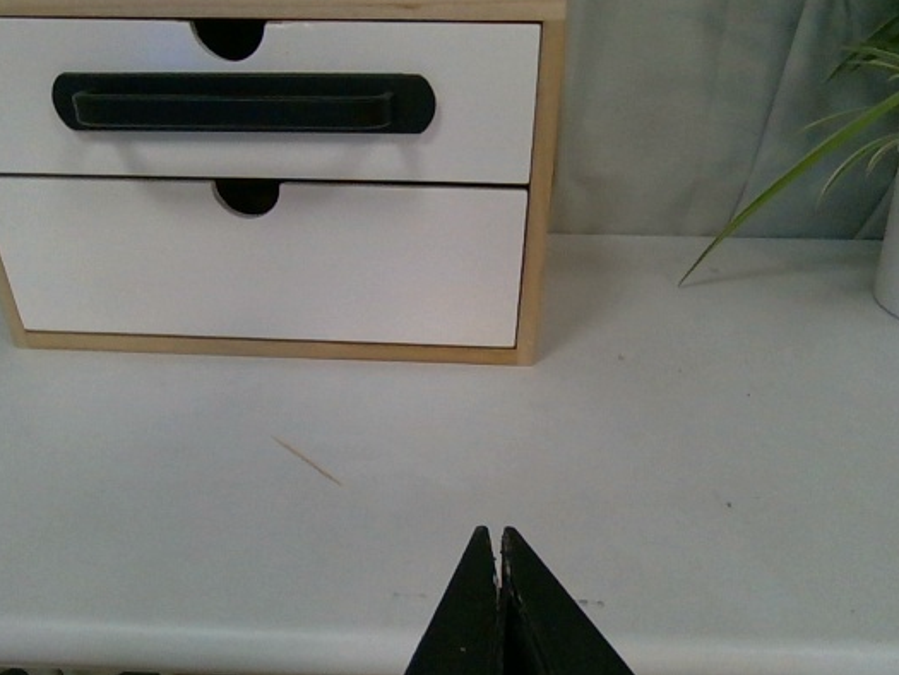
| fingertip move to the black bar handle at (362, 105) (centimetres; use signs: + is right and down and forward) | [-4, -2, 28] |
| the drawer at (346, 261) fingertip range (centimetres) | 32 |
